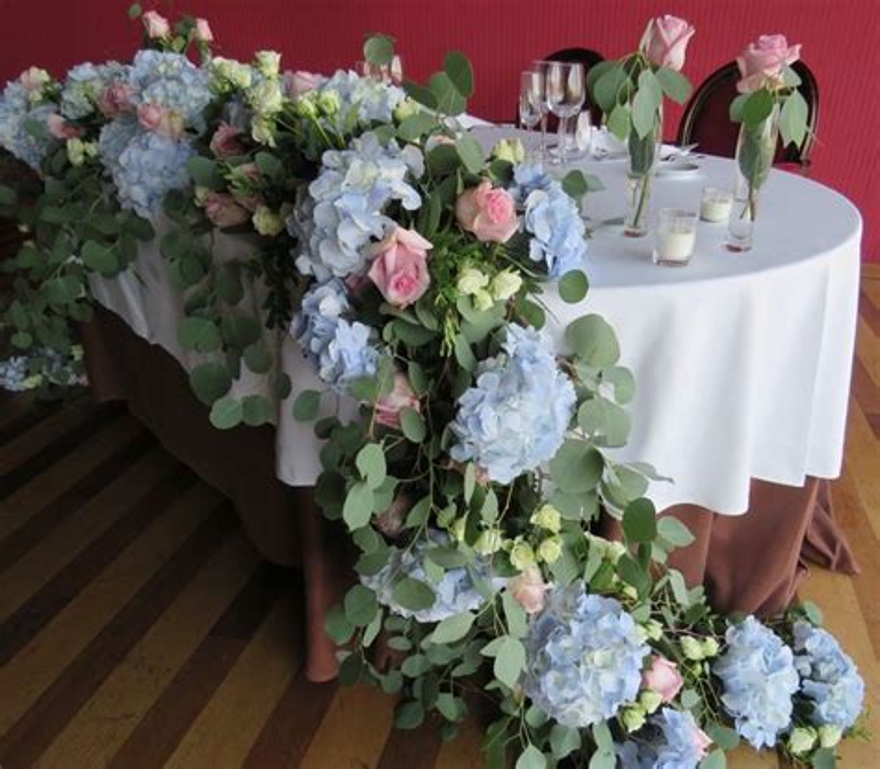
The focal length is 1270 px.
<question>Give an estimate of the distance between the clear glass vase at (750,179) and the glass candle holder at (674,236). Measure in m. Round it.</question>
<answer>0.2</answer>
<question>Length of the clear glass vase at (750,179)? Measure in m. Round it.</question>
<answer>0.2</answer>
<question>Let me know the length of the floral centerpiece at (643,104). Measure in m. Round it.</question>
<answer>0.3</answer>
